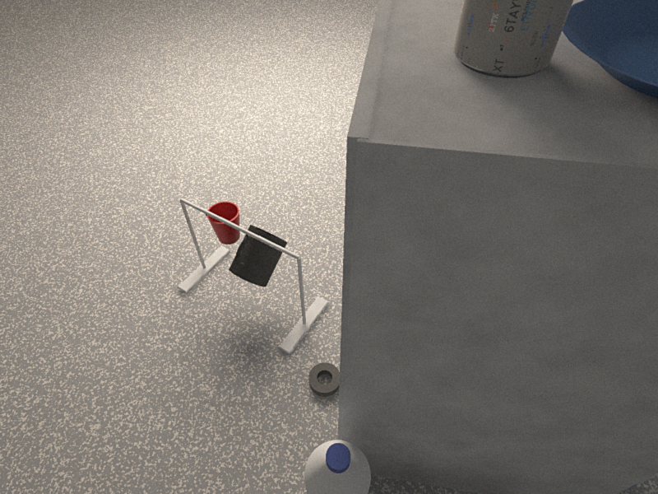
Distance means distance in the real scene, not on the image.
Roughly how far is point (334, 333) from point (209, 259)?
15.01 inches

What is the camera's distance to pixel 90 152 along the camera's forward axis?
144.5 cm

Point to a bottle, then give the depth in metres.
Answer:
(337, 469), 0.508 metres

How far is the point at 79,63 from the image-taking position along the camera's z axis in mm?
1876

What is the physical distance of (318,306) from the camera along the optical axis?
101.8cm

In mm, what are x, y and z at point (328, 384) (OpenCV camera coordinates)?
(-1, 280, 882)

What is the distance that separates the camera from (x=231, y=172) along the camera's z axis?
137.2 centimetres

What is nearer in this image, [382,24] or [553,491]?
[382,24]

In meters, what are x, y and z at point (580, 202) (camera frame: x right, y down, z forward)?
(0.161, -0.028, 0.278)

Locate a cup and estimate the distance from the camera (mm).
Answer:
[223, 228], 909 mm

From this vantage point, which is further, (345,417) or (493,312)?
(345,417)

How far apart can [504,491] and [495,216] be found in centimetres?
64.7

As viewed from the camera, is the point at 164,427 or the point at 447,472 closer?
the point at 447,472

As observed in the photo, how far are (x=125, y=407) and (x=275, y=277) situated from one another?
16.82 inches

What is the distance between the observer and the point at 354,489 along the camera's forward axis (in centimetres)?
54.3

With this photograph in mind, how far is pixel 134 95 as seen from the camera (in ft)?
5.551

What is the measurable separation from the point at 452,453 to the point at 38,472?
73.7 cm

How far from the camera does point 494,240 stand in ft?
1.029

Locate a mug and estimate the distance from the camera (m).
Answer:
(257,258), 0.899 m

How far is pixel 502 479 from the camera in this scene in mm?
693
